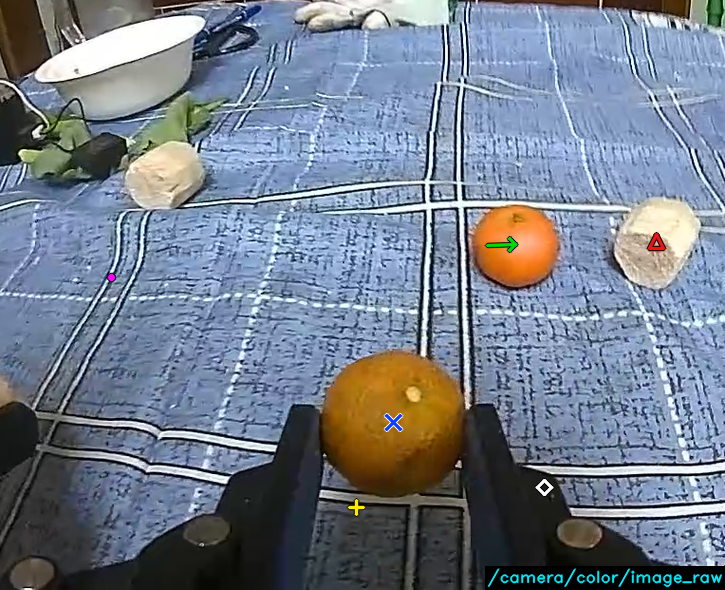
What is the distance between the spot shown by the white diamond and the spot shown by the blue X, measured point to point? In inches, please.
1.3 inches
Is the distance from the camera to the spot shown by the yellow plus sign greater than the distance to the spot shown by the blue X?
Yes
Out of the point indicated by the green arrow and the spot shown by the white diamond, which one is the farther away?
The point indicated by the green arrow
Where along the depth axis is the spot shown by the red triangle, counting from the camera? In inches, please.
8.2 inches
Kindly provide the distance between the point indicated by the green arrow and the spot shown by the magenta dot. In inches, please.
7.4 inches
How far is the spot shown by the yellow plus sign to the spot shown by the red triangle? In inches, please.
5.9 inches
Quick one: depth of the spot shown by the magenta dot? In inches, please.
10.6 inches
